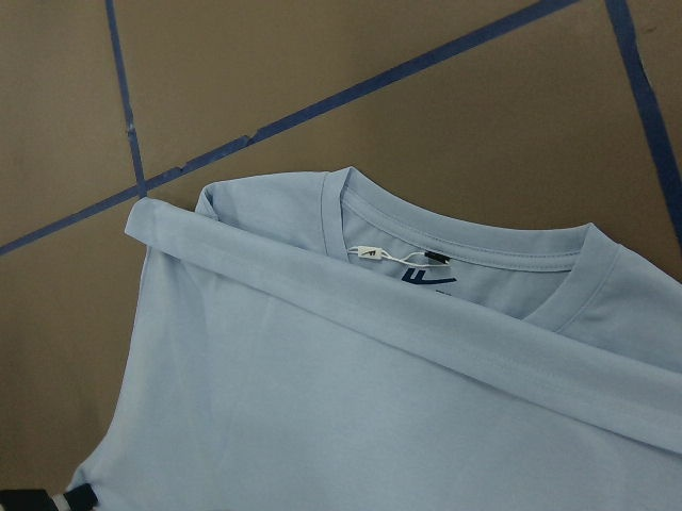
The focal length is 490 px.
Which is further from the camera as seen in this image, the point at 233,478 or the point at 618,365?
the point at 233,478

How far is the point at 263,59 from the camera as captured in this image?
39.1 centimetres

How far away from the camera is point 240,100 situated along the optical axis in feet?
1.315

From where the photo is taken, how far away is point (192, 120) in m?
0.424

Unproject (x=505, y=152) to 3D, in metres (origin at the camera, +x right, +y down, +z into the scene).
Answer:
(0.101, -0.063, 0.305)

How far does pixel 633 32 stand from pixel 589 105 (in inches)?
1.77

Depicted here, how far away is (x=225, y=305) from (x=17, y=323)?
0.298 metres

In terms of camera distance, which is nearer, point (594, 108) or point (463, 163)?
point (594, 108)

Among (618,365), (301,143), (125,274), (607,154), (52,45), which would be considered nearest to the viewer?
(618,365)

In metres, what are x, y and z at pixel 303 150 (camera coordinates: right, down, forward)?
(-0.030, -0.078, 0.372)

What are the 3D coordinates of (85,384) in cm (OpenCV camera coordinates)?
(-25.0, 12.8, 47.9)

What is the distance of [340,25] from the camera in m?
0.360

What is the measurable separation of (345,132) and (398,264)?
0.342ft

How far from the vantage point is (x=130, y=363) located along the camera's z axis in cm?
43.6

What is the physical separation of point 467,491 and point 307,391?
0.408 feet

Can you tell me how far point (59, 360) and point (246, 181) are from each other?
0.289 meters

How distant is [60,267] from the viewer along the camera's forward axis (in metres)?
0.502

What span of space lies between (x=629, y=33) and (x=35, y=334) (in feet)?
1.905

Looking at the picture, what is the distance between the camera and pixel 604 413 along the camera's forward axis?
10.36 inches

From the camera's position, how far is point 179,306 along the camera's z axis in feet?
1.357

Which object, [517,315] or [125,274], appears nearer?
[517,315]

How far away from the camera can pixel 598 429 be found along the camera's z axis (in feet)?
0.878

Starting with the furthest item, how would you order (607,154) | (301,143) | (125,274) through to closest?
(125,274), (301,143), (607,154)
